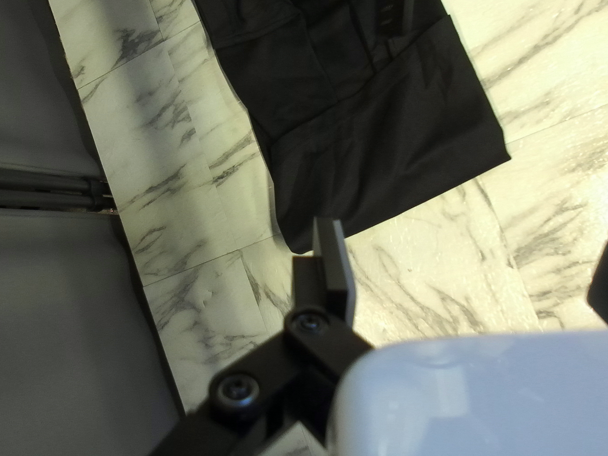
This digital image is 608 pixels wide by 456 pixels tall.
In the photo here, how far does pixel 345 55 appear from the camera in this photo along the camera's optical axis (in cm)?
56.7

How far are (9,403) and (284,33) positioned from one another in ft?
1.662

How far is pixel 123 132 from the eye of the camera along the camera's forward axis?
64.4 cm

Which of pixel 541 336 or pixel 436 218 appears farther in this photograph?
pixel 436 218

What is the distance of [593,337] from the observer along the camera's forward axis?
7.9 cm

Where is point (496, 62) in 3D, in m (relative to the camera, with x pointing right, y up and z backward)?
(0.215, 0.185, -0.530)

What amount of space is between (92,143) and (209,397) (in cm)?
66.2

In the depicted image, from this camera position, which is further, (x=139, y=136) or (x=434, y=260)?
(x=139, y=136)

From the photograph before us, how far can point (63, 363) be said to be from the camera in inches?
19.01

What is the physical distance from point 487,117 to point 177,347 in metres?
0.485

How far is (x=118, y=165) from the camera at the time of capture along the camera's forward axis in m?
0.646

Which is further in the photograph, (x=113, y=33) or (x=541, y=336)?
(x=113, y=33)

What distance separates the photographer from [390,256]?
55.7 cm

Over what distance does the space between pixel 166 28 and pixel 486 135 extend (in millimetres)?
442

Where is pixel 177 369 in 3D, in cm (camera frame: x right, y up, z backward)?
(-17.7, -19.8, -62.5)

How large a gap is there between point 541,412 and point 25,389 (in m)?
0.495

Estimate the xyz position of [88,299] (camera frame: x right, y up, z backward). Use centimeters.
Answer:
(-27.1, -8.9, -55.5)

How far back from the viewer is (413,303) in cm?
55.0

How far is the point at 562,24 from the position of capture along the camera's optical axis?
51.4 cm

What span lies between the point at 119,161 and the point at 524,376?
659 mm

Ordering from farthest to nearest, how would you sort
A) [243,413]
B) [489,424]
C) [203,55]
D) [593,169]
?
[203,55]
[593,169]
[243,413]
[489,424]

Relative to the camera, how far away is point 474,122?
1.696 feet

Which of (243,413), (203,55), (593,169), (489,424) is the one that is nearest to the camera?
(489,424)
